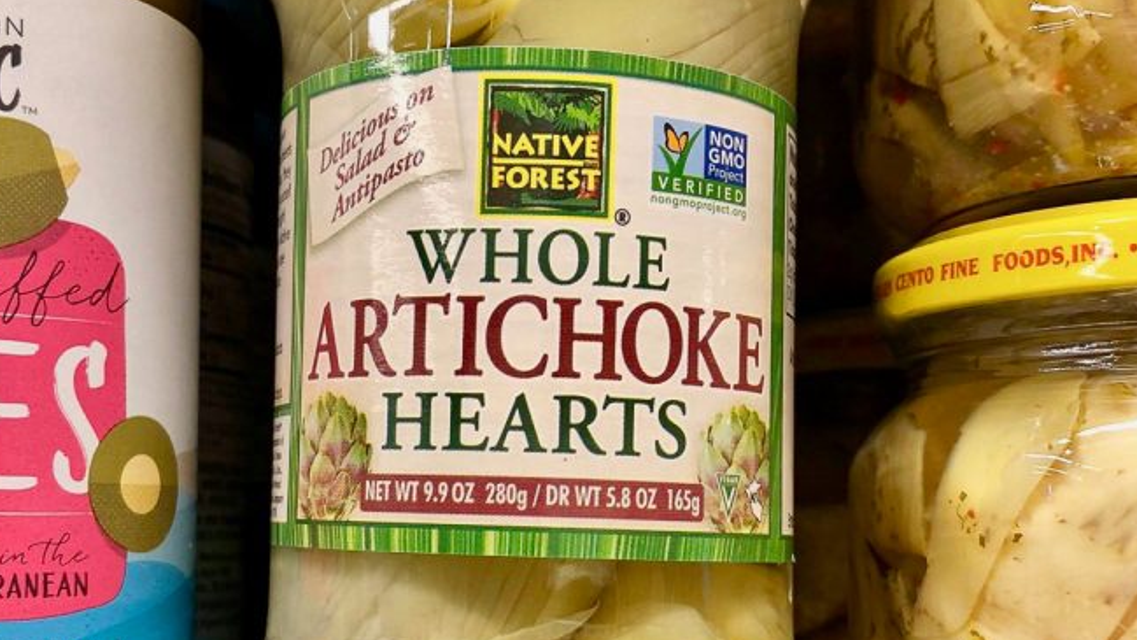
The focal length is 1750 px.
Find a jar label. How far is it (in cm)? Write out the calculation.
Location: (536, 309)
Endpoints: (281, 251), (787, 367)
Apparent size = sqrt((787 - 281)^2 + (367 - 251)^2) = 519 px
Actual size ≈ 5.9 cm
Distance from the camera = focal length * actual size / apparent size = 1750 * 5.9 / 519 = 19.9 cm
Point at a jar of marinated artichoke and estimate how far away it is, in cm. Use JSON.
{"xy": [533, 267], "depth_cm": 19.7}
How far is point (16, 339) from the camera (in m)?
0.206
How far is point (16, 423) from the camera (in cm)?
20.6
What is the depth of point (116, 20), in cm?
21.4
